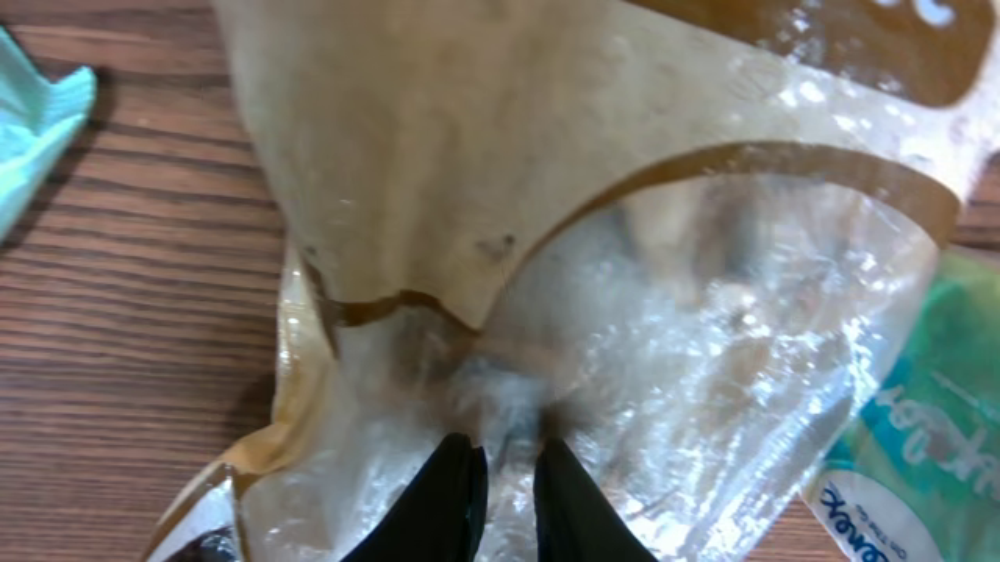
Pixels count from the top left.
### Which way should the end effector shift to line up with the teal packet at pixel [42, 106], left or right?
Left.

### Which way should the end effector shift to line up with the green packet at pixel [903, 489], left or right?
Right.

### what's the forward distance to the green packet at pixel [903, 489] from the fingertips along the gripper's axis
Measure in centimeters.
Roughly 0.5 centimeters.

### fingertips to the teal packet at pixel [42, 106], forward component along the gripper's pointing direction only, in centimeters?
Roughly 2.3 centimeters.

